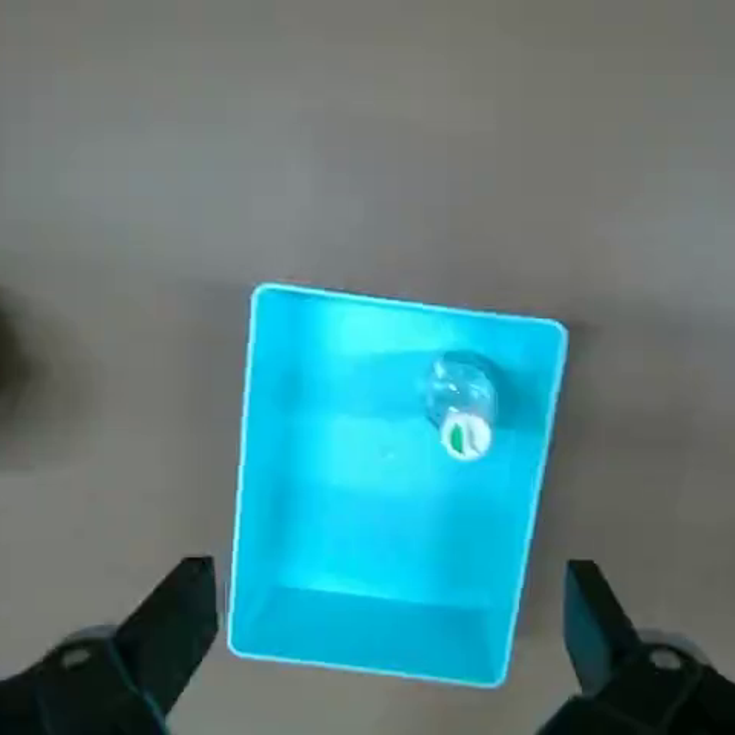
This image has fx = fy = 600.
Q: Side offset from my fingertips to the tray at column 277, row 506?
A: I'd say 14.1 centimetres left.
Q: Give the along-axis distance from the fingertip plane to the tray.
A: Something like 40.4 centimetres.
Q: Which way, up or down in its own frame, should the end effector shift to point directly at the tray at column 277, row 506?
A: Move down.
